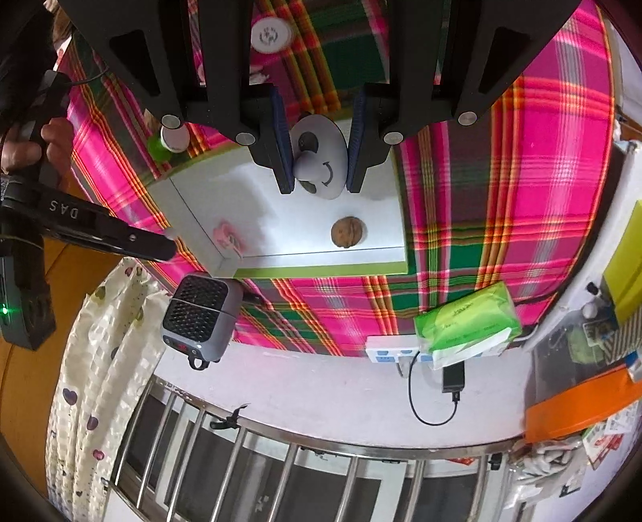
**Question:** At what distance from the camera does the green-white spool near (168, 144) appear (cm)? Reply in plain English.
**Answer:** Approximately 17.3 cm.

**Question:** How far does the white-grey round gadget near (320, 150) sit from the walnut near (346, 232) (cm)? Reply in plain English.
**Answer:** About 11.6 cm, straight-line.

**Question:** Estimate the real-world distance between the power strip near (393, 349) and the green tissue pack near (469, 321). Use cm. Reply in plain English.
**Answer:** Approximately 15.3 cm.

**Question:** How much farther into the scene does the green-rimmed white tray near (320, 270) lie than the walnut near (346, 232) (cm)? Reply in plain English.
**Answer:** Depth difference is 3.8 cm.

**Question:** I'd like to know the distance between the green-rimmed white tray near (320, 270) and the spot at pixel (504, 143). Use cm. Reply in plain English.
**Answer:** It comes to 21.1 cm.

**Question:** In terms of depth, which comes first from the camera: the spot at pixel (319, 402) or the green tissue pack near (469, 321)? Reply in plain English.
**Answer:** I'd say the green tissue pack near (469, 321).

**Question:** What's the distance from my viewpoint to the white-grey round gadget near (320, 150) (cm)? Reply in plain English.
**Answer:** Looks like 10.6 cm.

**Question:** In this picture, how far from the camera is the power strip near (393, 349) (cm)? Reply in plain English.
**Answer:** About 37.6 cm.

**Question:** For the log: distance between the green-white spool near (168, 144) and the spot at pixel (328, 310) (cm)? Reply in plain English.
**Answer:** About 30.7 cm.

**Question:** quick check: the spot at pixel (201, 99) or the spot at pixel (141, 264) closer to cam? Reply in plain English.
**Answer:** The spot at pixel (201, 99) is in front.

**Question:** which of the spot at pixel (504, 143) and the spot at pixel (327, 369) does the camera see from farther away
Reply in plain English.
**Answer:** The more distant is the spot at pixel (327, 369).

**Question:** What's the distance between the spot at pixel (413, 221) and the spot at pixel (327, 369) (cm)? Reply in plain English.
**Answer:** Roughly 44.1 cm.

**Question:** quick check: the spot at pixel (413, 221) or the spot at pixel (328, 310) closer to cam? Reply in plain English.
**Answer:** The spot at pixel (413, 221) is the nearer one.

